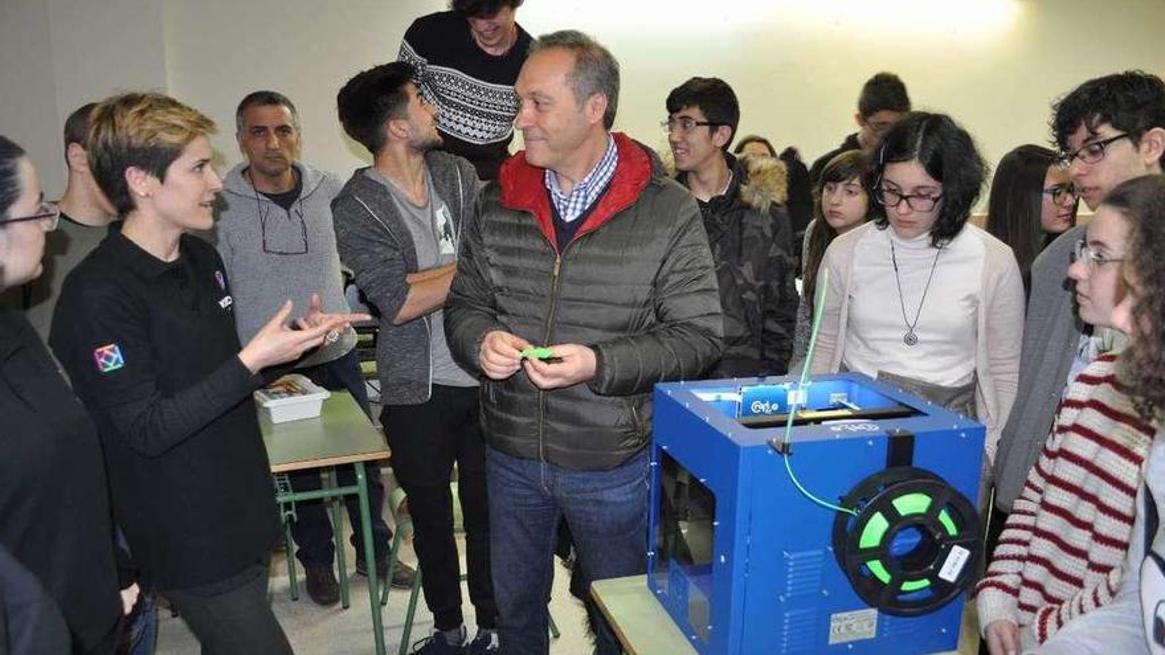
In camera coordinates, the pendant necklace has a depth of 2.14 meters.
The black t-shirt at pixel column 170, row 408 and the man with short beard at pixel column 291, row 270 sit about 1.30 meters from each other.
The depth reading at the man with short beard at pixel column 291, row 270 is 3.05 meters.
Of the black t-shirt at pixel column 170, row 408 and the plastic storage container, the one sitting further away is the plastic storage container.
